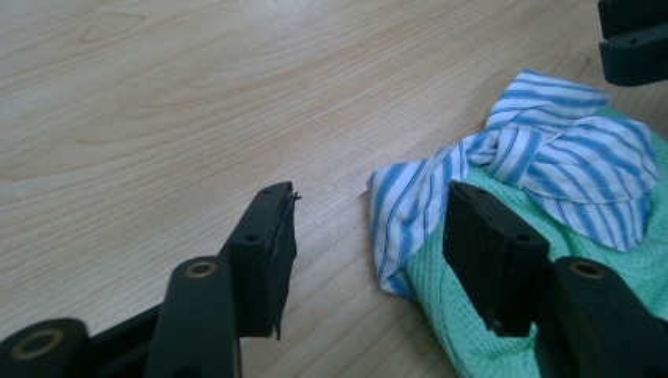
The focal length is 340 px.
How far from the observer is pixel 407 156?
164mm

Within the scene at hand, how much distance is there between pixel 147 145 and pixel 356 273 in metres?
0.106

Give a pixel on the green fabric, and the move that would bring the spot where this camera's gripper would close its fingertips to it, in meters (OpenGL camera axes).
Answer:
(449, 314), offset (0.033, -0.039, -0.012)

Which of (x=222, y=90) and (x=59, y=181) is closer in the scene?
(x=59, y=181)

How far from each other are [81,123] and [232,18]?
0.090 metres

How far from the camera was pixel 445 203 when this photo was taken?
0.135 metres

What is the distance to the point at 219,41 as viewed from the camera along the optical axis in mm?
174

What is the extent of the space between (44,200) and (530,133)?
7.87 inches

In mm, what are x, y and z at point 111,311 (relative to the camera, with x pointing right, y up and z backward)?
(-81, -44, -123)

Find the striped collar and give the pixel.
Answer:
(418, 211)

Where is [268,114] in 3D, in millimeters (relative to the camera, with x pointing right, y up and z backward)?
(-31, 36, -162)

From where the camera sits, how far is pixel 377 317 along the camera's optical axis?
13.5 centimetres

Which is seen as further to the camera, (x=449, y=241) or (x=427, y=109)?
(x=427, y=109)

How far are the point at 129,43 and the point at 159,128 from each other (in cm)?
5.2

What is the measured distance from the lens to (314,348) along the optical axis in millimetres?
128

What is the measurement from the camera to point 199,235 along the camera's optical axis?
13.7 cm

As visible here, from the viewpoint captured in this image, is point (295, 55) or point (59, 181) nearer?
point (59, 181)

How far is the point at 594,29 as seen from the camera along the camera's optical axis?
21.6cm

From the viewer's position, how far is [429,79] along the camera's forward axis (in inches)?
7.21
